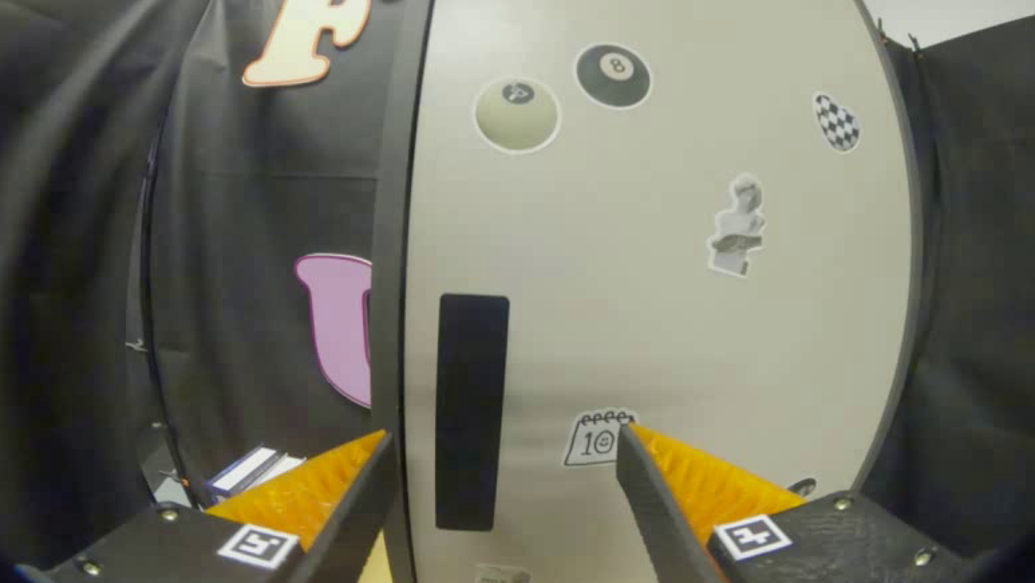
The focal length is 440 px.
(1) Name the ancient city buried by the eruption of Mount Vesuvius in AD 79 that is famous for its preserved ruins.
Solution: Pompeii
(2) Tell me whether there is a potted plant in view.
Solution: No
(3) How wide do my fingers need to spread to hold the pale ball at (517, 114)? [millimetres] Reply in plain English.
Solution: 44 mm or so.
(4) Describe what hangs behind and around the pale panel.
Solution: Black fabric curtains
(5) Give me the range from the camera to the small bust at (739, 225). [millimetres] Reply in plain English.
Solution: Roughly 230 mm from the viewpoint.
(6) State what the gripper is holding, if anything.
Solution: Nothing
